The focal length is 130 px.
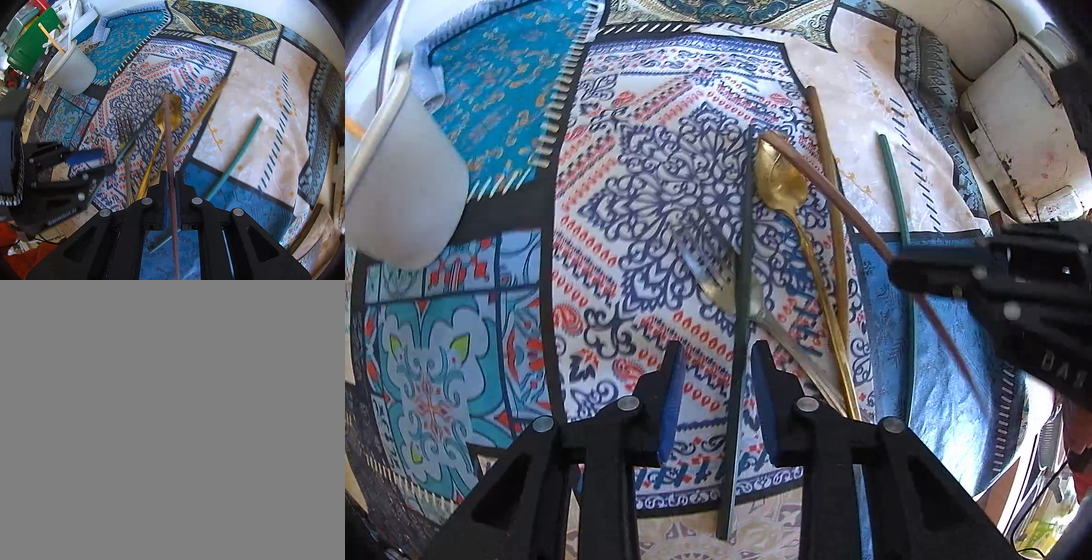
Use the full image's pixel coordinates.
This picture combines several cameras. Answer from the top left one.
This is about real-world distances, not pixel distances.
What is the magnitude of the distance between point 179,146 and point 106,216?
114 mm

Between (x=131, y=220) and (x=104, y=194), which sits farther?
(x=104, y=194)

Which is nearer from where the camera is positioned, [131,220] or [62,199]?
[131,220]

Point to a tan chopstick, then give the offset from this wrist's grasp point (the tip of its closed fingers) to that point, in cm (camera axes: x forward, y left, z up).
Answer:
(202, 116), offset (2.8, -4.1, 6.8)

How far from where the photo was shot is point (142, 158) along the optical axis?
0.549 feet

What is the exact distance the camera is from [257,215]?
12.1cm

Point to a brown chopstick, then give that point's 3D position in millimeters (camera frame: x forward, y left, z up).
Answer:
(168, 133), at (131, 0, 8)

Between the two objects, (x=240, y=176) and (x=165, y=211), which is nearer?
(x=165, y=211)

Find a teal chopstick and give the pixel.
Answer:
[237, 155]

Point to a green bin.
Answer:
(32, 47)

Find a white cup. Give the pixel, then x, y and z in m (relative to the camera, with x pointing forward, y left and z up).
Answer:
[69, 69], at (0.158, 0.174, 0.128)

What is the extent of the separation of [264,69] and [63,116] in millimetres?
401

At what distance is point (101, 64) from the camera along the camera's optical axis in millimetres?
228

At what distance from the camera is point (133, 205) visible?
0.07 metres

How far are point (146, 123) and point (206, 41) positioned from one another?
184mm

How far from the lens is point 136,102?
186 millimetres

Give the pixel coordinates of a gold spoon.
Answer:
(172,112)

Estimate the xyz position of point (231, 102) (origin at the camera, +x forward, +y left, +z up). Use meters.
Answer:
(0.154, -0.082, 0.052)

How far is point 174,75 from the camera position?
7.17 inches

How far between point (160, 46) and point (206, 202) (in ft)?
0.84

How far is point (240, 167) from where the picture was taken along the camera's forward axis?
0.14 m

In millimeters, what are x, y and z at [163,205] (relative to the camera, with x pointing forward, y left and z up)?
(76, 3, -39)

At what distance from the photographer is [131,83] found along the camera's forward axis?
0.20 metres
